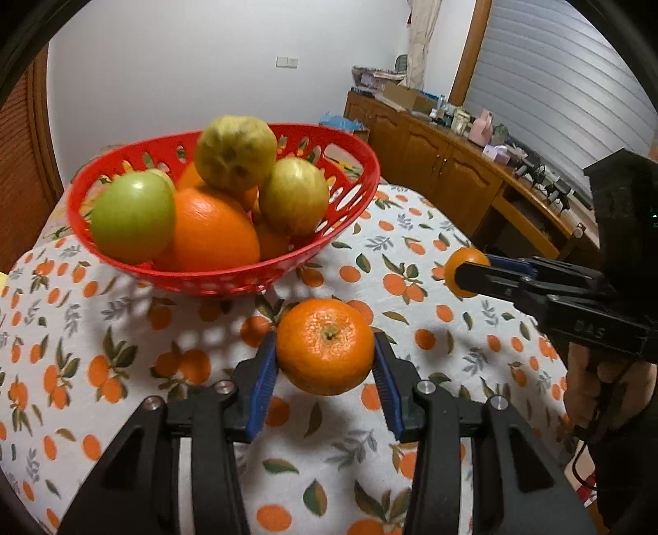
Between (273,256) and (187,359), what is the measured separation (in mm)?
110

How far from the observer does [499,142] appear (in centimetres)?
112.3

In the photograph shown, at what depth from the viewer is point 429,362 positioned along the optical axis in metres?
0.19

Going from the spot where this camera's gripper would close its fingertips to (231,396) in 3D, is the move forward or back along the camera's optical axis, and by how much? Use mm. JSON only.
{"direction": "back", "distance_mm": 60}

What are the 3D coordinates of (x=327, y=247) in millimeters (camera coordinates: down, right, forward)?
(-27, 1, 260)

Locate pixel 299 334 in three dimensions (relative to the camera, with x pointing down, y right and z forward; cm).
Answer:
(2.4, -1.1, 9.9)

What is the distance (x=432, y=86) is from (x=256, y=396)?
2.23 metres

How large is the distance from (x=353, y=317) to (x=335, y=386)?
31mm

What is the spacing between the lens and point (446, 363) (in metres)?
0.19

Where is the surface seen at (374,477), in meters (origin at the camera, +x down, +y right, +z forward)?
(0.131, 0.030, 0.122)

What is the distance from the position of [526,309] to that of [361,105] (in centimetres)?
210.6

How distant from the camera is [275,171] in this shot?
0.18m

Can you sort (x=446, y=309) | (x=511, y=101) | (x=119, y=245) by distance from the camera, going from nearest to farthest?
(x=119, y=245) → (x=446, y=309) → (x=511, y=101)

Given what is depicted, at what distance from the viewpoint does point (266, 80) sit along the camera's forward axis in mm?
1477

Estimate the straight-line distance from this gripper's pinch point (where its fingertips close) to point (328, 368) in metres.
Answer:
0.04

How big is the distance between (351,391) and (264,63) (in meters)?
2.10

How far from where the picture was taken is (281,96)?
5.369 ft

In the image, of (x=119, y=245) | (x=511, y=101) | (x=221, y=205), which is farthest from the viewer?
(x=511, y=101)

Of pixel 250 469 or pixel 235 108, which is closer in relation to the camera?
pixel 250 469

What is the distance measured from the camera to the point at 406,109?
1.36 metres

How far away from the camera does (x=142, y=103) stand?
1.14 meters

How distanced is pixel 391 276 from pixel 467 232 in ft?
3.97

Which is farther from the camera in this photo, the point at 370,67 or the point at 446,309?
the point at 370,67

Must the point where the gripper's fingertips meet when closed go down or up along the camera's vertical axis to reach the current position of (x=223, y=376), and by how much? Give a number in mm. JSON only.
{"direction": "down", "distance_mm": 35}

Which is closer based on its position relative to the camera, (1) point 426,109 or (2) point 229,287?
(2) point 229,287

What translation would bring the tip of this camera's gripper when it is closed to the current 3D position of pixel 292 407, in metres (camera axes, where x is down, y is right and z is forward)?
(0.053, -0.023, 0.018)

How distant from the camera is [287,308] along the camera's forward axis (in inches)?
7.95
